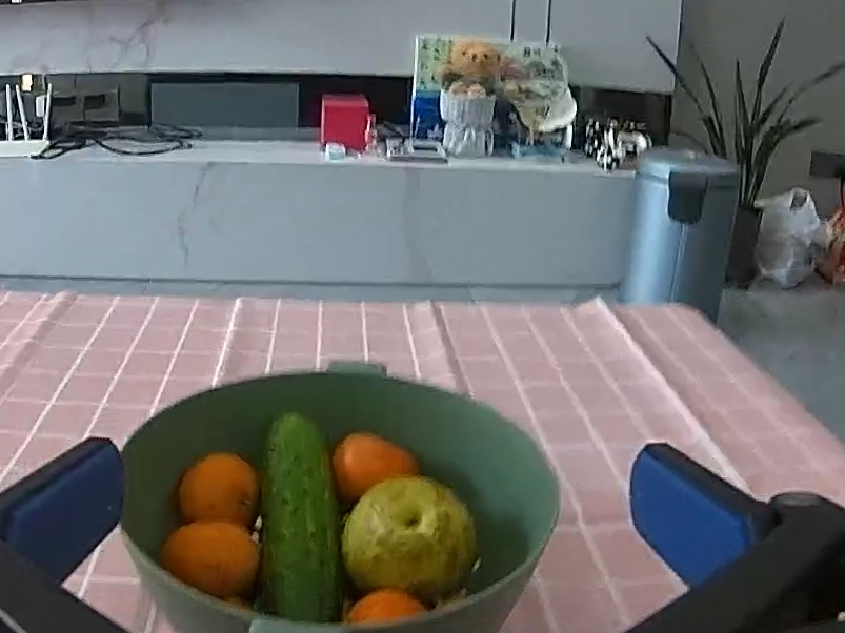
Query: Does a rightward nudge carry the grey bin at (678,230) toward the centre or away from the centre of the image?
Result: away from the centre
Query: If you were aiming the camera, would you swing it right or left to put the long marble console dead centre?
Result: left
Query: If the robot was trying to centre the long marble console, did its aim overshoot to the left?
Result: no
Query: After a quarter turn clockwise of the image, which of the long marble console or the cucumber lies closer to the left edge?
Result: the cucumber
